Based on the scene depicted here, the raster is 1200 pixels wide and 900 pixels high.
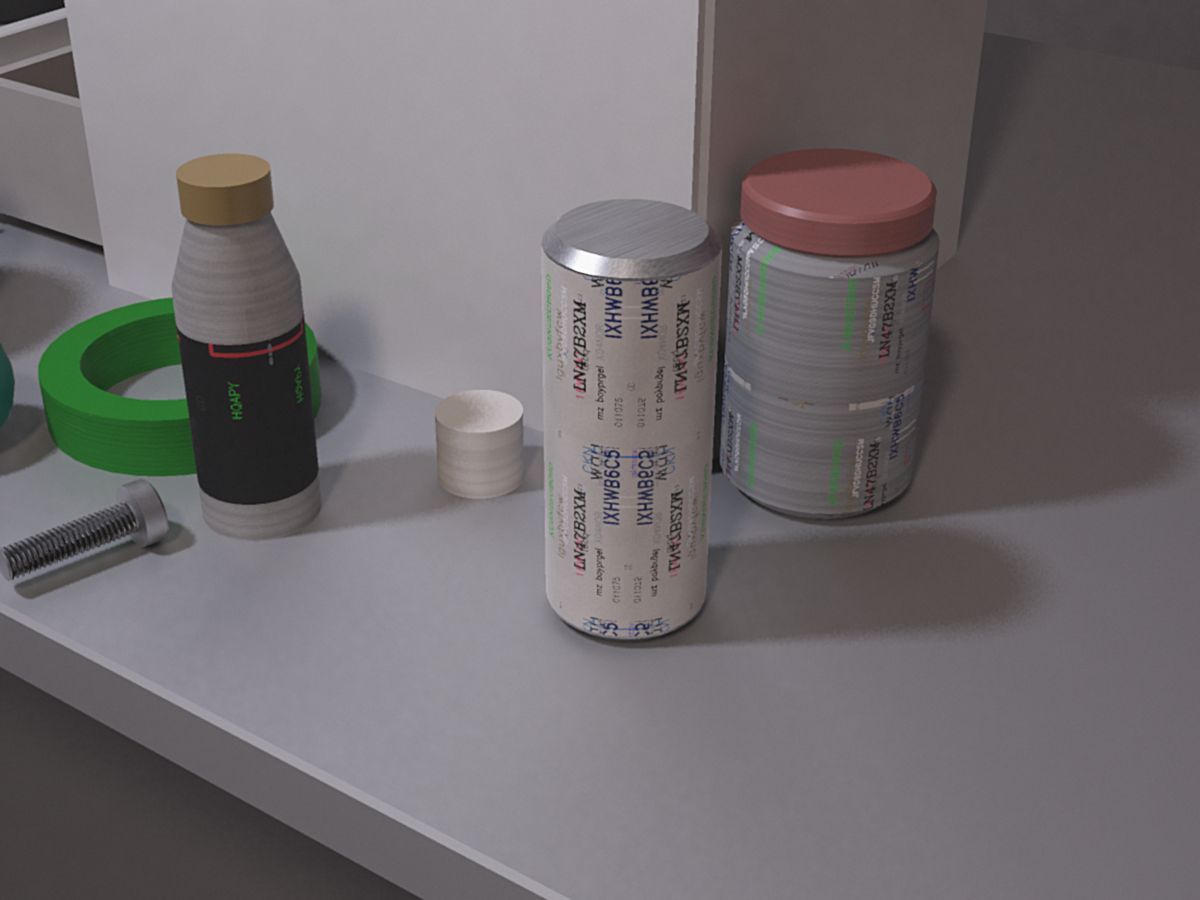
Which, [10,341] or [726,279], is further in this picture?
[10,341]

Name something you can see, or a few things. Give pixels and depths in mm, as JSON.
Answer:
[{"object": "jar", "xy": [827, 330], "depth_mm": 554}, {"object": "bolt", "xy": [91, 531], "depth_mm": 563}]

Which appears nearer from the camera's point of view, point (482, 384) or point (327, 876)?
point (482, 384)

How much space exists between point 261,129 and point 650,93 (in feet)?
0.62

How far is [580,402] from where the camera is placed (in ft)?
1.61

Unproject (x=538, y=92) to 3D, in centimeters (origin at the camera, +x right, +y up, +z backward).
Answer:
(-2.2, 12.5, -58.1)

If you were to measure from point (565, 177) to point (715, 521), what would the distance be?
0.13 meters

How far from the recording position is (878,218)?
53.8 cm

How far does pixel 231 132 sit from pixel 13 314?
0.14 meters

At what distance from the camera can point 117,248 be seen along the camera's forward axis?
2.464 ft

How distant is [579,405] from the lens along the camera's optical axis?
0.49 metres

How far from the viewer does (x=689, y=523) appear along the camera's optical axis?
51.7cm

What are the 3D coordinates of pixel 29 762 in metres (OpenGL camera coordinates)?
(-0.596, -0.327, -1.736)

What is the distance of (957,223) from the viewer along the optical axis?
0.79 metres

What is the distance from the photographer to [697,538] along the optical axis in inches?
20.64

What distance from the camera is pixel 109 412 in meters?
0.61

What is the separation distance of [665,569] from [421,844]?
11.5 centimetres

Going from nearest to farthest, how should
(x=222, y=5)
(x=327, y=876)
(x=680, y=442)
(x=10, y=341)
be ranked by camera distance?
(x=680, y=442) < (x=222, y=5) < (x=10, y=341) < (x=327, y=876)
